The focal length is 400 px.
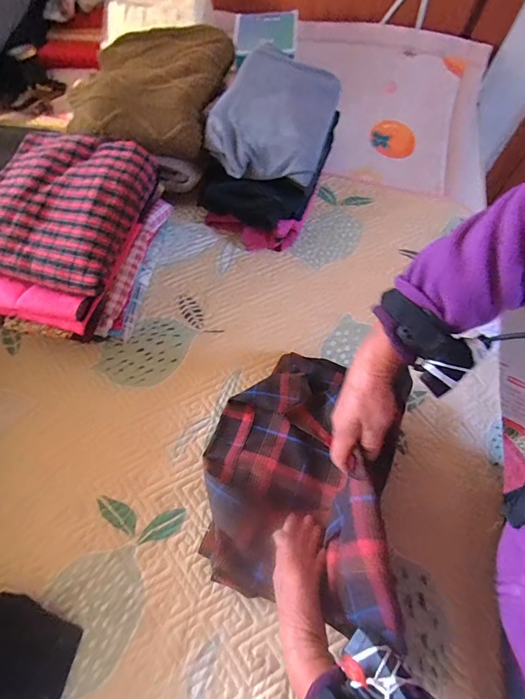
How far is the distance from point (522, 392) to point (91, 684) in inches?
48.23

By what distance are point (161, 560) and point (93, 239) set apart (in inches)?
16.23

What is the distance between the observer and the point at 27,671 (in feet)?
1.362

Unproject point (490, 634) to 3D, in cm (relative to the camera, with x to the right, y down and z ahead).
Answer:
(26.8, 33.6, 47.5)

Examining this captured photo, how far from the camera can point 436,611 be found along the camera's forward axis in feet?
1.563

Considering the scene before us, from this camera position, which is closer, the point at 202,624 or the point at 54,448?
the point at 202,624

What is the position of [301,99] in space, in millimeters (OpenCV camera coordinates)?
(67, -422, 682)

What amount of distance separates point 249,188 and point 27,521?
1.884ft

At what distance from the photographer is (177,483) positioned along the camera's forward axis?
0.539 m

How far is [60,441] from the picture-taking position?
56.1 cm

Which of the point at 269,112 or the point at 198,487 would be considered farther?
the point at 269,112

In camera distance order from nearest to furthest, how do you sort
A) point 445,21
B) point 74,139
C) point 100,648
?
point 100,648 < point 74,139 < point 445,21

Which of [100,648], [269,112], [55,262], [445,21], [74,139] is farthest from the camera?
[445,21]

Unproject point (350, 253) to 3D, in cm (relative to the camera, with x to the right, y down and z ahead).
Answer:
(16.2, -17.7, 74.5)

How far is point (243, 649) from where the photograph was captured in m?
0.458

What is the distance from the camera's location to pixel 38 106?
886 mm

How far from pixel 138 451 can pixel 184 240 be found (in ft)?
1.279

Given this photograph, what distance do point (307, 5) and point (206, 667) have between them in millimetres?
1402

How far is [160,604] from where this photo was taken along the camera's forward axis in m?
0.474

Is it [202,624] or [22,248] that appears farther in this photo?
[22,248]

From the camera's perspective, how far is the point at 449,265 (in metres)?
0.357

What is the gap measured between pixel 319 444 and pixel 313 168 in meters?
0.422

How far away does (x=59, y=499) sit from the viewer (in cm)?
53.2
